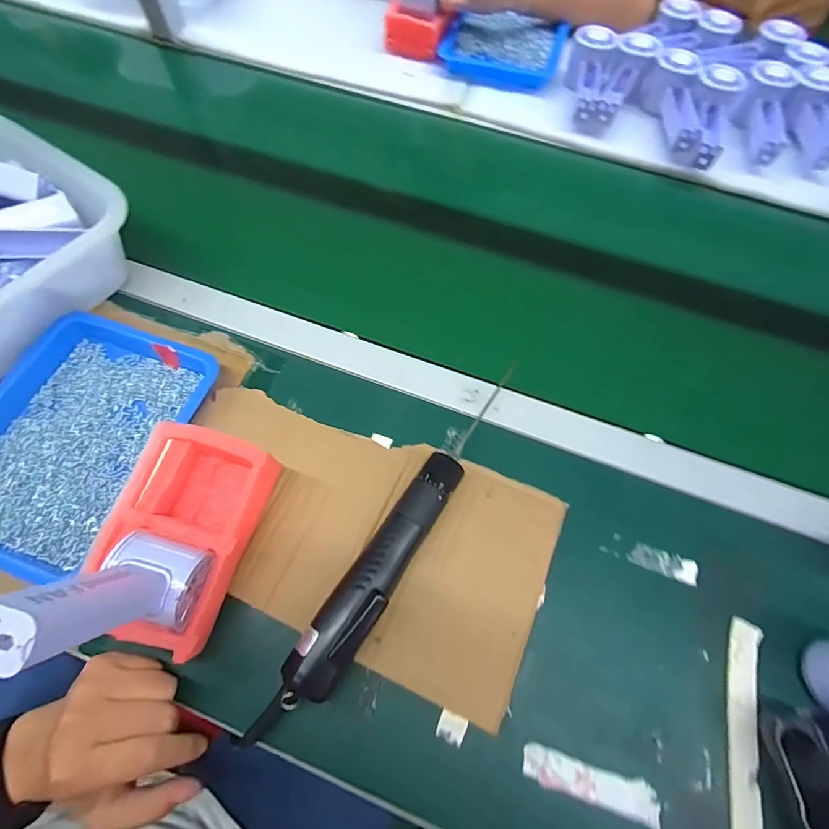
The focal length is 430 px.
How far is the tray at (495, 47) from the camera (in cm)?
66.7
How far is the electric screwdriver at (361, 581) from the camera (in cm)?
33.5
